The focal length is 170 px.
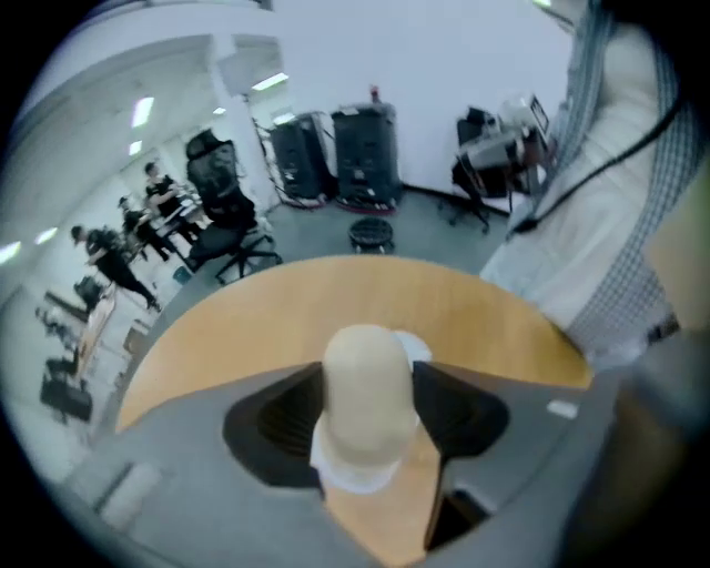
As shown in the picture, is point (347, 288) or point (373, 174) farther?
point (373, 174)

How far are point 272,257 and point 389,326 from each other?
55.88 inches

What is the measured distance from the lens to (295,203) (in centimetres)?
183.0

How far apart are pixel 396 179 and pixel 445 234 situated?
2.480 feet

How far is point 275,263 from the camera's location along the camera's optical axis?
1.296 meters

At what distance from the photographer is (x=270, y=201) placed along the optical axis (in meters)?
1.897

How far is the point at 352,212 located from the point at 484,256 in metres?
1.338

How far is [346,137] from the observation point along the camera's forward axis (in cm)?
112.8

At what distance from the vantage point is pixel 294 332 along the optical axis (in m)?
0.213

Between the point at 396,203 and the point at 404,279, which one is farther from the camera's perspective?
the point at 396,203

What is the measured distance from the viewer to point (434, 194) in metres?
1.813

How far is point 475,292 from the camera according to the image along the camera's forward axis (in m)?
0.229

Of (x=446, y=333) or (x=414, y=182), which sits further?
(x=414, y=182)

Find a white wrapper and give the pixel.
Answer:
(355, 472)

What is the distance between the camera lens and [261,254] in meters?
1.245

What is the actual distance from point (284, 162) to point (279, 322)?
189.8cm

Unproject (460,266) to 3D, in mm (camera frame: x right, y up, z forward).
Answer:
(794, 121, 1185)

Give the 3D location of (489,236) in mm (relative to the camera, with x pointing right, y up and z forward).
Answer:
(1277, 445, 1363)
